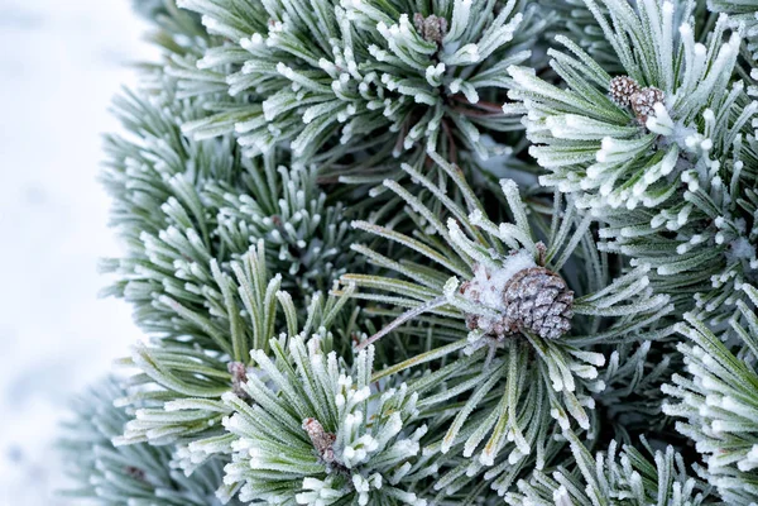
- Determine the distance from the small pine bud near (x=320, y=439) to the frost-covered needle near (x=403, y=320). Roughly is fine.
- Around 2 inches.
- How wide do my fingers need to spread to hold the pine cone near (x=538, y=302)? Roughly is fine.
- Around 1 inch.
